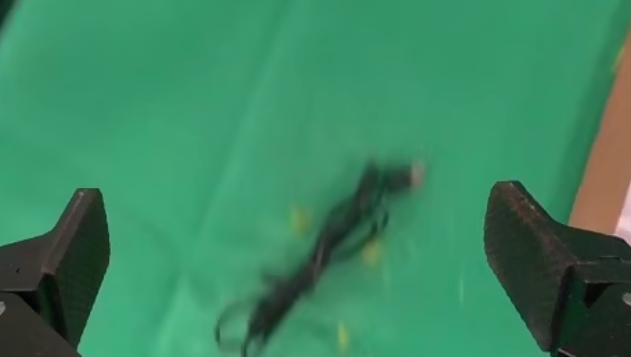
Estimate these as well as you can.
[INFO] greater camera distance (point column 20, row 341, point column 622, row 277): point column 622, row 277
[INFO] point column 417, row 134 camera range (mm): 418
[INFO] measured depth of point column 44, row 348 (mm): 87
